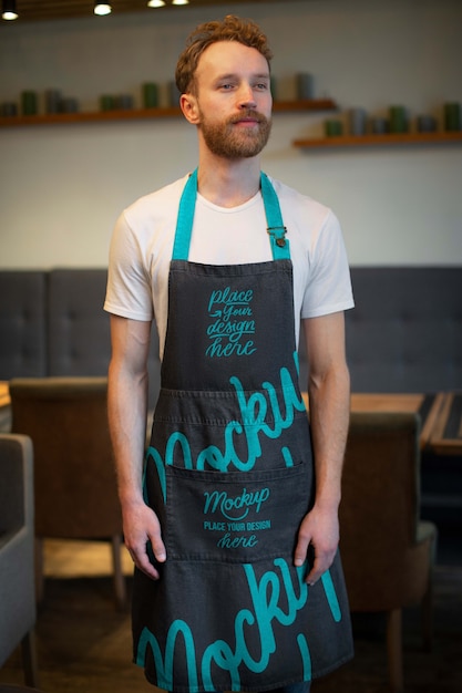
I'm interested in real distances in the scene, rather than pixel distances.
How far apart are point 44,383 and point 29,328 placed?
1.96 metres

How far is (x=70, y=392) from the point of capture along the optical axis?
3.03 metres

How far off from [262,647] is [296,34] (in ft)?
11.9

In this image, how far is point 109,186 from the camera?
4.97m

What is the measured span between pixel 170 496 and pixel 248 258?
46 centimetres

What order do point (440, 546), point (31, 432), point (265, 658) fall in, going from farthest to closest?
point (440, 546), point (31, 432), point (265, 658)

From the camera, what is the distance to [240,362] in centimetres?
166

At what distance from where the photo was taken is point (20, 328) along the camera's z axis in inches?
195

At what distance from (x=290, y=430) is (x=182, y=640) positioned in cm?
43

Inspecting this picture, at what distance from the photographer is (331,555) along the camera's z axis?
1.71m

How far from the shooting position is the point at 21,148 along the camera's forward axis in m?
5.09

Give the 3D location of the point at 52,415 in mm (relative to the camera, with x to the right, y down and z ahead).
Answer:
(-604, 235, 3086)

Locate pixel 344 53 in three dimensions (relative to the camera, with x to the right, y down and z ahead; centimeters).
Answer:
(57, -147, 456)

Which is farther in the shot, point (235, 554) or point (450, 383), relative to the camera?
point (450, 383)

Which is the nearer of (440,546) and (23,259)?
(440,546)

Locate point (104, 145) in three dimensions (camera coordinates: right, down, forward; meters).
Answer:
(-0.69, -1.10, 4.96)

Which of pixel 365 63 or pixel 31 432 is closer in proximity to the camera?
pixel 31 432

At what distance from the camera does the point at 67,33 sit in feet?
16.1

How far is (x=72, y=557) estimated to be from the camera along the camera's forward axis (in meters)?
3.93

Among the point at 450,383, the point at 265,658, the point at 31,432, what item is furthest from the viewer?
the point at 450,383

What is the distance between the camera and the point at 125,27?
15.8ft

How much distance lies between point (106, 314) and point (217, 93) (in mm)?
3119

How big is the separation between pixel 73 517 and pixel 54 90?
2673 millimetres
